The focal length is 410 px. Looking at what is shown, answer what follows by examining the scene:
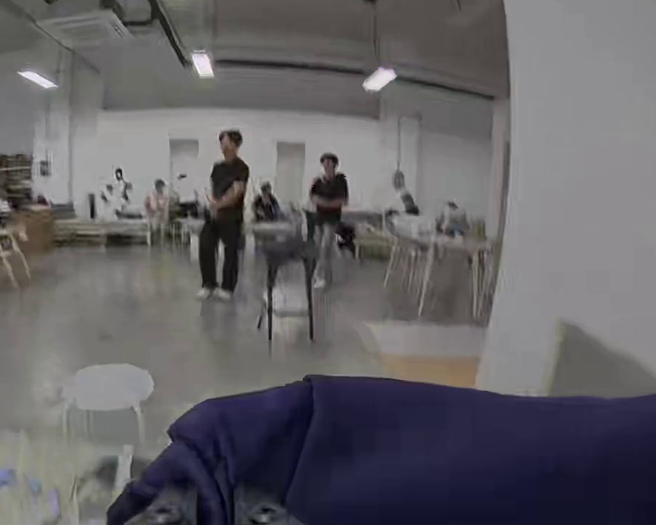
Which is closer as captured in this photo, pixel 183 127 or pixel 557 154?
pixel 557 154

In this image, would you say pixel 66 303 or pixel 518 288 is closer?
pixel 518 288

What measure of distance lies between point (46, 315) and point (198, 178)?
4062 mm

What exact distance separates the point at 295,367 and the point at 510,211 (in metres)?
1.699

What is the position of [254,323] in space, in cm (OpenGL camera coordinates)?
(-61.1, -51.0, -339.6)

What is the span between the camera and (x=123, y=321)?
306.4 cm

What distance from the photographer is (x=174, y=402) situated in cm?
197.5

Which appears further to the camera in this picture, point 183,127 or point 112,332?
point 183,127

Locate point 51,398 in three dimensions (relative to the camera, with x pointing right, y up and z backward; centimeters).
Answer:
(-146.0, -71.8, -176.0)

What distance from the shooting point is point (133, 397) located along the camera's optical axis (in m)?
1.108

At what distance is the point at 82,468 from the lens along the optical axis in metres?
0.714

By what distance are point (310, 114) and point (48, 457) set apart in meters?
6.846

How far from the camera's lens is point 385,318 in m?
3.753

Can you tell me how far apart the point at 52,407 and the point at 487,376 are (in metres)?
2.060

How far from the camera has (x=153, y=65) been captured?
6.293 meters

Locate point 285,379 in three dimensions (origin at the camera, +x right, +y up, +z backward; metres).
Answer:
(-0.242, -0.701, -2.412)

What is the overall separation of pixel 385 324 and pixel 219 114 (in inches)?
191.37

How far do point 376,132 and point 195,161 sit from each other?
313.0 centimetres

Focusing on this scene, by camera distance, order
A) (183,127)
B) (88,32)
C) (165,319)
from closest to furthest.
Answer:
(165,319) → (88,32) → (183,127)

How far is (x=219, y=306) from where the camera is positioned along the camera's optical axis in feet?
12.283

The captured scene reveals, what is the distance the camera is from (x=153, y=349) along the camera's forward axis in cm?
260.3

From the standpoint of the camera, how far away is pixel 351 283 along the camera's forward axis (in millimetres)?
5081

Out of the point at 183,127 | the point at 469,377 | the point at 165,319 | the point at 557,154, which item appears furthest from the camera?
the point at 183,127
